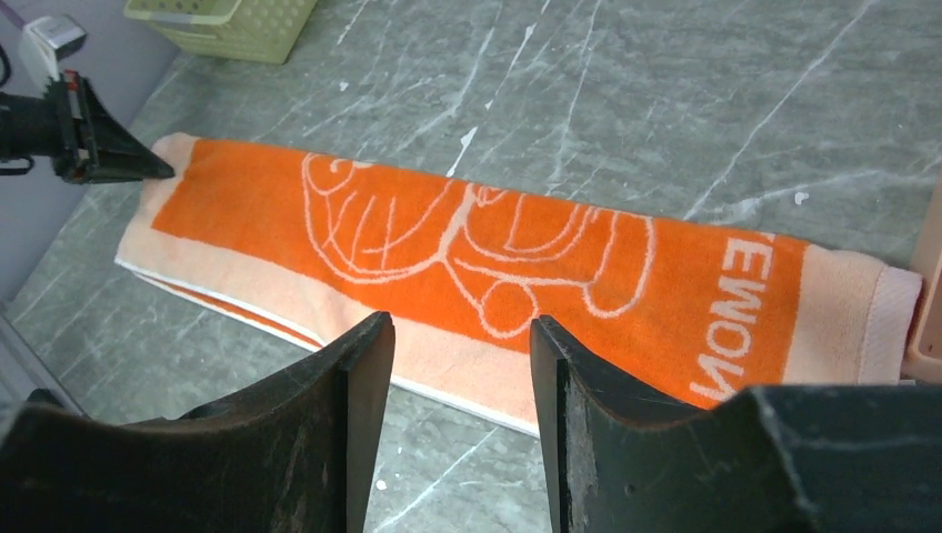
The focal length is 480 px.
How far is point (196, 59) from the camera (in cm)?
64.1
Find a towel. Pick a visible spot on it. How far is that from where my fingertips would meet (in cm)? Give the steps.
Where the fingertips would meet: pixel (461, 325), depth: about 14.9 cm
Towel: pixel (302, 239), depth: about 45.4 cm
Forward = object depth - fingertip depth = 45.4 - 14.9 = 30.5 cm
Right of the fingertips: about -16.1 cm
Down from the fingertips: about -4.2 cm
Straight-line distance = sqrt(forward^2 + right^2 + down^2) = sqrt(30.5^2 + (-16.1)^2 + (-4.2)^2) = 34.7 cm
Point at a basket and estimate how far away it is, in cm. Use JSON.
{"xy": [247, 30], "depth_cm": 51.2}
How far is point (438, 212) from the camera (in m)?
0.404
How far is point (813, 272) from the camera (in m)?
0.284
